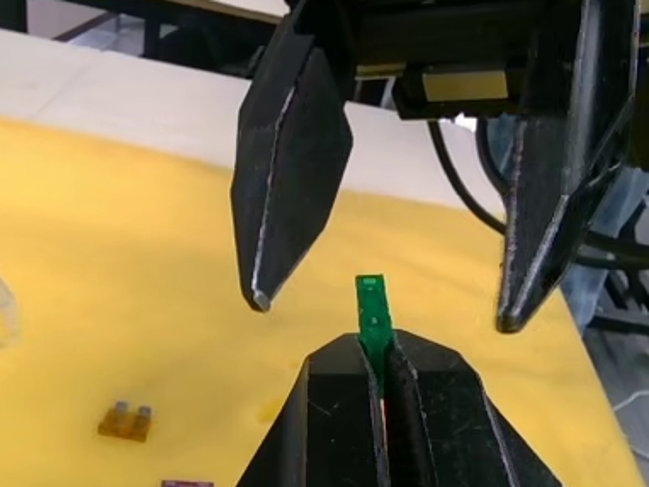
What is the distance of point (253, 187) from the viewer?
117 millimetres

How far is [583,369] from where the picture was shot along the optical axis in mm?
365

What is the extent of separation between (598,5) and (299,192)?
0.061 m

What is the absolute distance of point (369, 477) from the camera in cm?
6.2

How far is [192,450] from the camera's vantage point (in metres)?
0.268

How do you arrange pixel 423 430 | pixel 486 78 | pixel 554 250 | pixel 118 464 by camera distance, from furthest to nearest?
1. pixel 118 464
2. pixel 486 78
3. pixel 554 250
4. pixel 423 430

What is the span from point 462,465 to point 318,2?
4.18 inches

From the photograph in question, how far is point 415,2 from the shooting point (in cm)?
14.1

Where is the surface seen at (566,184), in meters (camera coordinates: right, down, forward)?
(0.034, -0.008, 0.096)

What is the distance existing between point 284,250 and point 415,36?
59 millimetres

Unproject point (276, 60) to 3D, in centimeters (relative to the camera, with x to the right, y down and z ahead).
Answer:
(-0.9, -3.5, 13.1)

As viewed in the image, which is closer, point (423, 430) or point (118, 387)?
point (423, 430)

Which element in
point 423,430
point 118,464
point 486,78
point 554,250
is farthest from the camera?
point 118,464

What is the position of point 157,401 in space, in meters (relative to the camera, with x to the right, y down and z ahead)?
(-0.074, 0.069, 0.288)

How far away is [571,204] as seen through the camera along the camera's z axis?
95 mm

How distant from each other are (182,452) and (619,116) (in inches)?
8.61

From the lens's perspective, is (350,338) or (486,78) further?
(486,78)

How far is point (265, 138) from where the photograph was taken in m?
0.121

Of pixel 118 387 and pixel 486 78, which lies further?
pixel 118 387

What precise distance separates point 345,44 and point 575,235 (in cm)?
7.6

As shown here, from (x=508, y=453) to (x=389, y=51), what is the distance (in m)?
0.106

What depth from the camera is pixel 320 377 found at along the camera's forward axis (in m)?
0.075

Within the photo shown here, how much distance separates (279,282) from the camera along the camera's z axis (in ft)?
0.374
